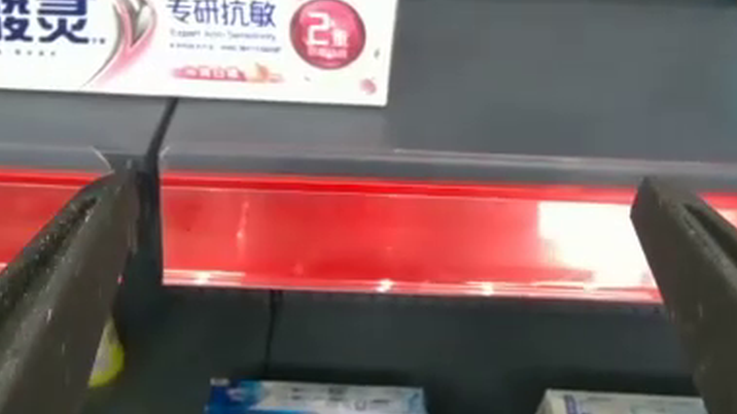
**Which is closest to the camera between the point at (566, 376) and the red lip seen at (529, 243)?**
red lip seen at (529, 243)

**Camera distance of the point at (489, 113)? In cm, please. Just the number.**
25.3

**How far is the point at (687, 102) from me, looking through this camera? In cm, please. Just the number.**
27.2

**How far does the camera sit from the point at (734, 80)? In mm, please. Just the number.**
291

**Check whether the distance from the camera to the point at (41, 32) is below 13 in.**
yep

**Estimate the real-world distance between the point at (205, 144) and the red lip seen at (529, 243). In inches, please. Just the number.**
4.7

